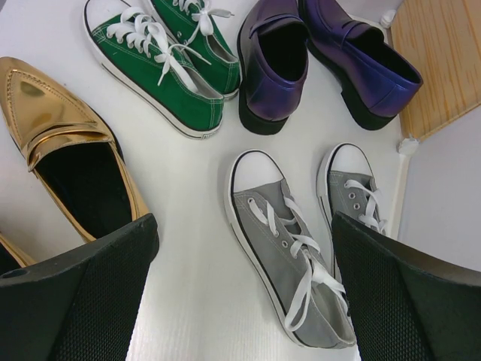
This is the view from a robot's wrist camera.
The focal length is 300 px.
1. Suppose the picture is mirrored left-to-right. Is the gold shoe at <68, 146> then to the left or right of the grey sneaker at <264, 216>?
right
2. Shifting the purple shoe at <379, 82> which way, left or right in the camera view, would widen the horizontal gap between it and the grey sneaker?
right
3. If the image were rotated by 180 degrees, would the gold shoe at <68, 146> lie to the right or left of the purple shoe at <379, 82>?
right
4. With two side-by-side cameras at this spot, which would have the smaller pixel offset between views: the gold shoe at <68, 146> or the purple shoe at <379, 82>?
the purple shoe
